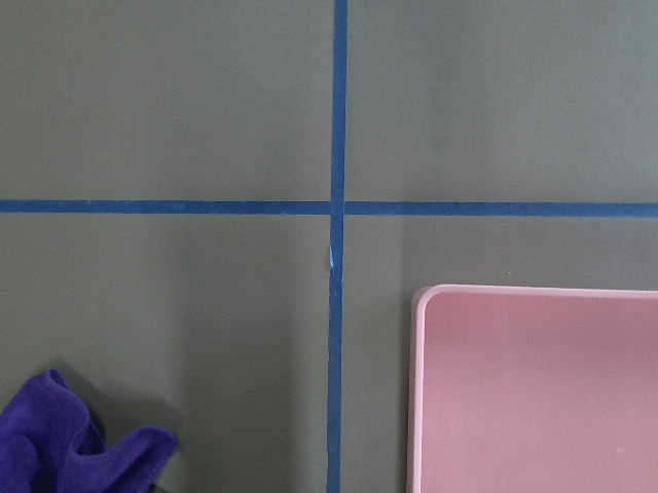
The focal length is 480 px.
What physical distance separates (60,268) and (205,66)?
192 mm

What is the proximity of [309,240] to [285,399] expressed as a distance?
0.396 ft

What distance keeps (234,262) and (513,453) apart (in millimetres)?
248

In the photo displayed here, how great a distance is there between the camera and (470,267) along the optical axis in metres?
0.351

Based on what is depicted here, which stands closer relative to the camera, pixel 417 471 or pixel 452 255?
pixel 417 471

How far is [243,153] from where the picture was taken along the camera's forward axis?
0.361m

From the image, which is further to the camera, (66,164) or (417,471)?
(66,164)

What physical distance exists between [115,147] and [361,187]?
19.1 centimetres

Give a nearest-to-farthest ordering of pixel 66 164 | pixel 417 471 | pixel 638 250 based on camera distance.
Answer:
1. pixel 417 471
2. pixel 638 250
3. pixel 66 164

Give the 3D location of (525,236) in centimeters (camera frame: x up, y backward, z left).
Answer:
(0.6, -34.9, -14.3)

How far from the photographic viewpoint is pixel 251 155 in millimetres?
360

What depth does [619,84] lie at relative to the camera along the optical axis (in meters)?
0.345

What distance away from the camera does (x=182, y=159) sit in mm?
363

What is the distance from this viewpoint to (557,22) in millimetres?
348

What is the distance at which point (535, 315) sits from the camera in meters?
0.345

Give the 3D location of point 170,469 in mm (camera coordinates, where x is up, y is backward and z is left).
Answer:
(-173, -364, 123)

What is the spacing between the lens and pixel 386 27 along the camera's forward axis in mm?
355

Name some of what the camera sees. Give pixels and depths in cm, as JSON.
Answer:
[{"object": "pink tray", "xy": [535, 390], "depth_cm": 34.4}]
